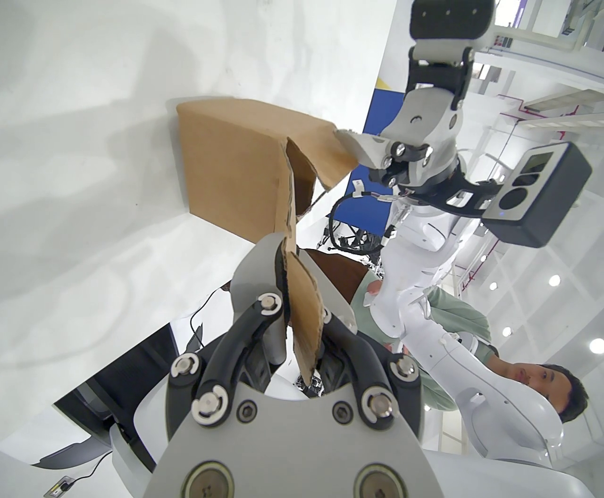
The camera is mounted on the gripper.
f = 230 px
I want the one farther from the camera, the spot at (449, 171) or the spot at (348, 69). The spot at (348, 69)
I want the one farther from the camera, the spot at (76, 260) or the spot at (300, 305). The spot at (76, 260)
I want the one farther from the camera, the spot at (531, 196) or the spot at (128, 335). The spot at (128, 335)
Find the distance between the spot at (243, 62) and the camera. Roughly is fine. 184 millimeters
